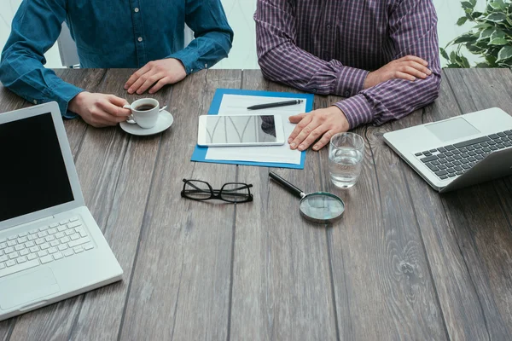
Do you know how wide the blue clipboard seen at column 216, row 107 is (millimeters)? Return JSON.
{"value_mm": 197}
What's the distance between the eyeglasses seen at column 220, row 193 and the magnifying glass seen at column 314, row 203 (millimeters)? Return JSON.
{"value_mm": 193}
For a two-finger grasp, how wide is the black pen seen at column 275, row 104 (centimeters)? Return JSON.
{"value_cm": 1.1}
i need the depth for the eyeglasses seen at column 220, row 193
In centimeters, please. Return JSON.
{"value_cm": 166.6}
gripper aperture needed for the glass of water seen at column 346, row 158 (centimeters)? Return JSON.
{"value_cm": 7.1}
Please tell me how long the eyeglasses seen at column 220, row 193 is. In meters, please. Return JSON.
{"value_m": 0.143}
